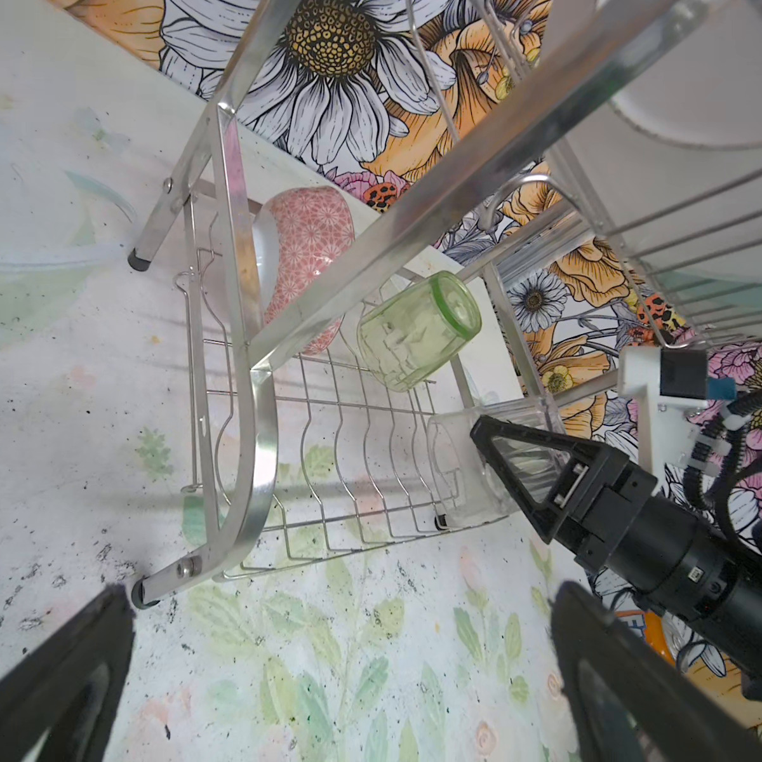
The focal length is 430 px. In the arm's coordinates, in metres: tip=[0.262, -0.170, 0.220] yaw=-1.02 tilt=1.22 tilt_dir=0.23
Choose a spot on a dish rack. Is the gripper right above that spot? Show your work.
Dish rack: pixel (315, 509)
Spot straight below the gripper: (72, 669)
Gap right in the picture ≈ 0.150 m
Gap up in the picture ≈ 0.111 m
Picture right, in the arm's axes = (cos(yaw), sin(yaw)) = (cos(-1.02), sin(-1.02)) = (0.523, -0.852)
Picture up, in the arm's axes = (-sin(yaw), cos(yaw)) = (0.852, 0.523)
Move = gap right × picture right + gap up × picture up = 0.150 × (0.523, -0.852) + 0.111 × (0.852, 0.523) = (0.173, -0.070) m
Target = tip + move = (0.262, -0.170) + (0.173, -0.070) = (0.435, -0.240) m
Length of the move = √(0.173² + (-0.070)²) = 0.187 m
Lined up (within 0.02 m)? 0.187 ≥ 0.02, so no
